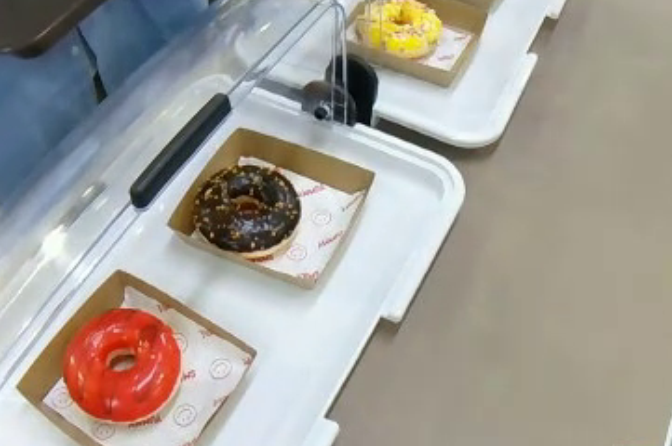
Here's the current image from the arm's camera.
Q: A robot ignoring depth compares the image sizes of the yellow donut seen at (x=404, y=26) and the red donut seen at (x=123, y=361). Would it underestimate or overestimate the true size of the red donut seen at (x=123, y=361) relative to the yellow donut seen at (x=404, y=26)?
A: overestimate
Q: To move the view from the red donut seen at (x=123, y=361) over to the chocolate donut seen at (x=246, y=207), should the frame pan left or right?
A: right
Q: Making a collage where they overlap and the real depth order is kept, which of the yellow donut seen at (x=404, y=26) or the red donut seen at (x=123, y=361) goes in front?
A: the red donut
Q: If the chocolate donut seen at (x=246, y=207) rolls and bumps the red donut seen at (x=123, y=361), does the red donut seen at (x=123, y=361) get pushed left or right as the camera sees it?
A: left
